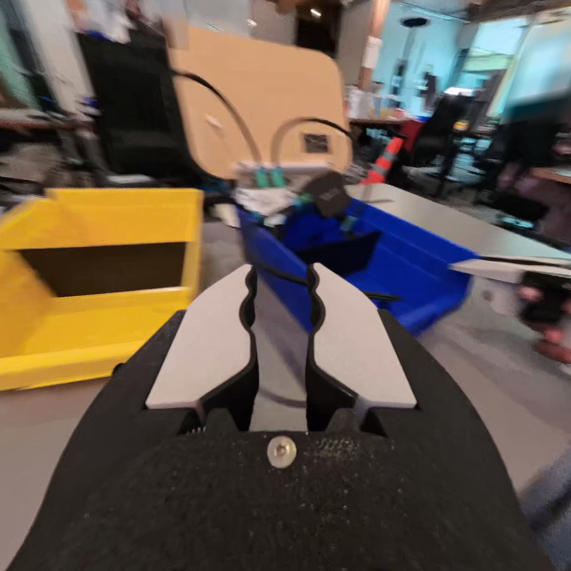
the blue bin at 417,271–the switch at 329,193 distance (millimetres) = 173
the yellow bin at 92,278–point 460,395 distance (millimetres) = 393
point 17,302–point 285,348 distance (millimetres) = 303
point 249,342–point 390,227 distance (millimetres) = 361
point 148,420–point 426,139 distance (millimetres) = 3335
sensor-to-yellow bin at 92,278 distance (millimetres) = 315
the switch at 329,193 depth from viewpoint (millimetres) = 353
the blue bin at 417,271 observed depth (millimetres) = 349
